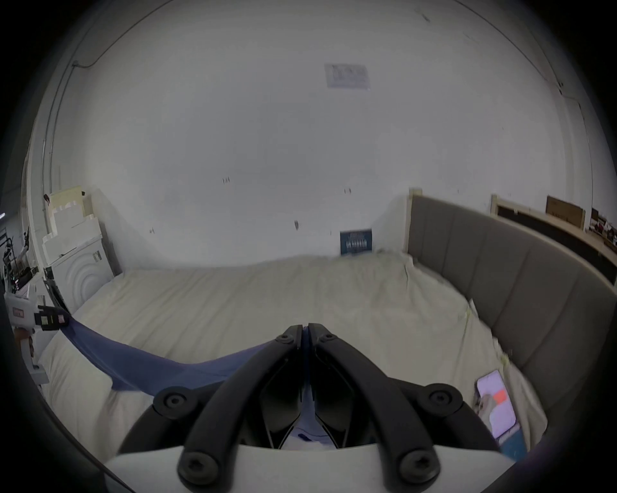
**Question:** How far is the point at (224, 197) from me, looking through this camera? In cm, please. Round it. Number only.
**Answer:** 88

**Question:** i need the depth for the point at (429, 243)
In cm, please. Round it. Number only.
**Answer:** 65

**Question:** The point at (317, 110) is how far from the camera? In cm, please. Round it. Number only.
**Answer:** 73

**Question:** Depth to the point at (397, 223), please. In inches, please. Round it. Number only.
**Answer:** 37

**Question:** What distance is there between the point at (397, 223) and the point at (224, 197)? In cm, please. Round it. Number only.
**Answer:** 95

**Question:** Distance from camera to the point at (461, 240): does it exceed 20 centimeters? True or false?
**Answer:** True.

